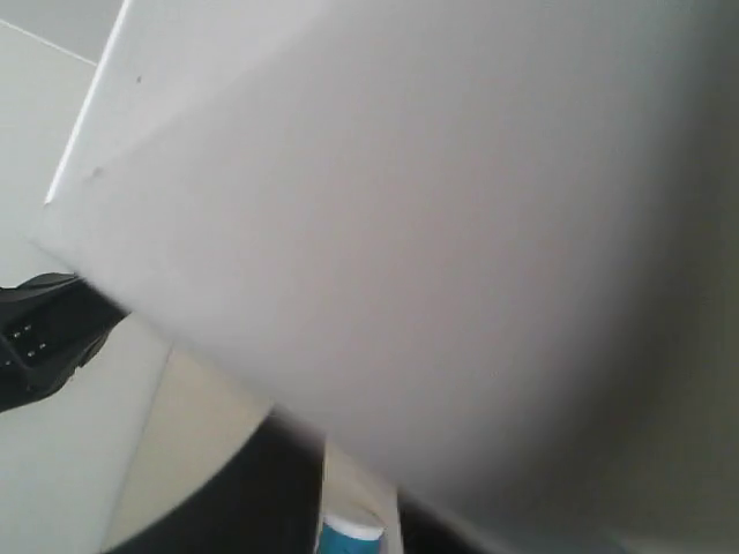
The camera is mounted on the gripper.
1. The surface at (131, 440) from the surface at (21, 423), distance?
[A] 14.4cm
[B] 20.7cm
A
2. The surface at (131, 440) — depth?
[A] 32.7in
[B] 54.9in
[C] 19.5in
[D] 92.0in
A
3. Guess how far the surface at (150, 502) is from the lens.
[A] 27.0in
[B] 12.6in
A
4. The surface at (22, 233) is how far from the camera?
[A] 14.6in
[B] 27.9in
B
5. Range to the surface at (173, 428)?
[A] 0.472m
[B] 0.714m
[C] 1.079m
B
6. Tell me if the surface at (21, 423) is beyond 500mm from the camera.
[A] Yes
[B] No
A
